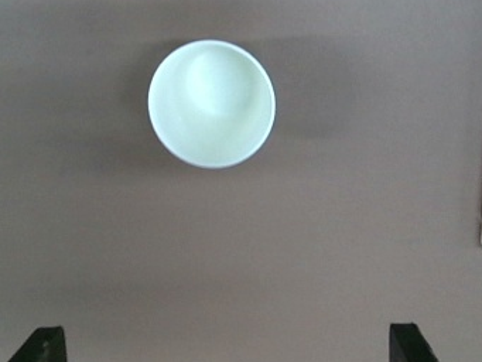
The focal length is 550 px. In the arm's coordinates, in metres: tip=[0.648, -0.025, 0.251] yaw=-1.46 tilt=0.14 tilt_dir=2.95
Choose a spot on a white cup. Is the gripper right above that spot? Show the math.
White cup: at (211, 96)
Where the gripper would land: (259, 130)
Error right in the picture ≈ -0.032 m
Error up in the picture ≈ 0.030 m
Picture right, in the arm's axes = (cos(yaw), sin(yaw)) = (cos(-1.46), sin(-1.46)) = (0.111, -0.994)
Picture up, in the arm's axes = (-sin(yaw), cos(yaw)) = (0.994, 0.111)
Move = error right × picture right + error up × picture up = -0.032 × (0.111, -0.994) + 0.030 × (0.994, 0.111) = (0.026, 0.035) m
Goal = tip + move = (0.648, -0.025) + (0.026, 0.035) = (0.674, 0.010) m
Distance to move = √(0.026² + 0.035²) = 0.044 m
Lined up (within 0.02 m)? 0.044 ≥ 0.02, so no
